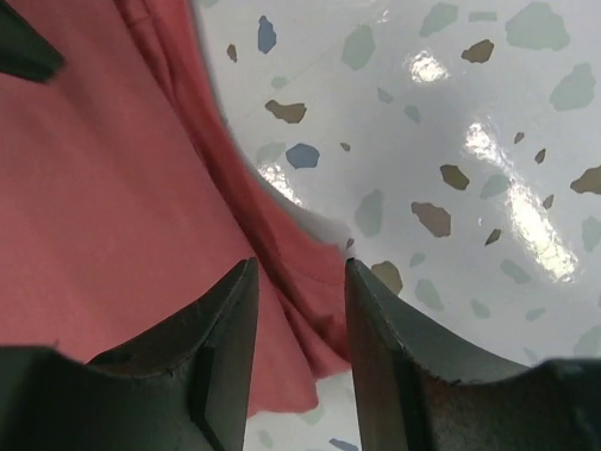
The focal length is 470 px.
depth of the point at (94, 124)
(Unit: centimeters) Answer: around 21.2 cm
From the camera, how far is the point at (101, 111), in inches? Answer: around 8.2 in
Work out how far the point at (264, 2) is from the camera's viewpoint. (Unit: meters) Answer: around 0.206 m
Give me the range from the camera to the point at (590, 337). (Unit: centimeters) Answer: around 20.4 cm
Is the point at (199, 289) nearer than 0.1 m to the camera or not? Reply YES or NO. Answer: NO
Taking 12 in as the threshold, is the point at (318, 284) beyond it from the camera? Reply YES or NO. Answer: NO
